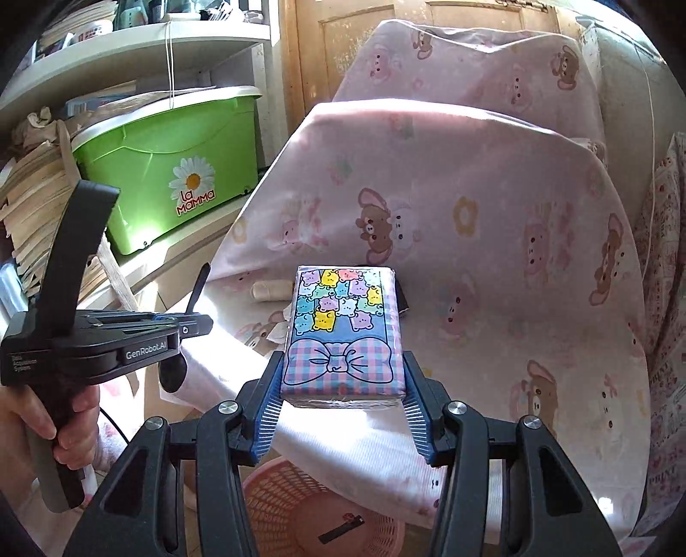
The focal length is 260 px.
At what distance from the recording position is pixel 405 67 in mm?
321

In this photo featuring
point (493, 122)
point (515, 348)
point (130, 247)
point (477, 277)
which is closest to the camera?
point (493, 122)

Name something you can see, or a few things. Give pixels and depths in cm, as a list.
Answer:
- pink plastic basket [275,510]: 34.8 cm
- tissue pack [344,332]: 11.2 cm

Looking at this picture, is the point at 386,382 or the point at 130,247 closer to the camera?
the point at 386,382

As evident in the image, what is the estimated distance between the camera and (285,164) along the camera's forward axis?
11.15 inches

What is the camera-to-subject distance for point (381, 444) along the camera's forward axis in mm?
160

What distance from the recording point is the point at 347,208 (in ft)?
0.849

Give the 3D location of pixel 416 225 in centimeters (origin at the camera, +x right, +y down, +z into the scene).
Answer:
(7.4, -6.5, 25.3)

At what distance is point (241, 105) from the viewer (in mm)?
458

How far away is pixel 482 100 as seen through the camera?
29.6cm

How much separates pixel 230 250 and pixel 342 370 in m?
0.270

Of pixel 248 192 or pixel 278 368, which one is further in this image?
pixel 248 192

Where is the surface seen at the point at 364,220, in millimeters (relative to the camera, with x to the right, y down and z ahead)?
(21, -68, 257)

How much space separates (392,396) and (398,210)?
0.635 feet

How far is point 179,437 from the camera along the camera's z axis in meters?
0.061

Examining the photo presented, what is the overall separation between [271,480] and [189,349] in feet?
0.856

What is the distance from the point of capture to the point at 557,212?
0.570ft

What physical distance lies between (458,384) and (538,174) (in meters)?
0.197
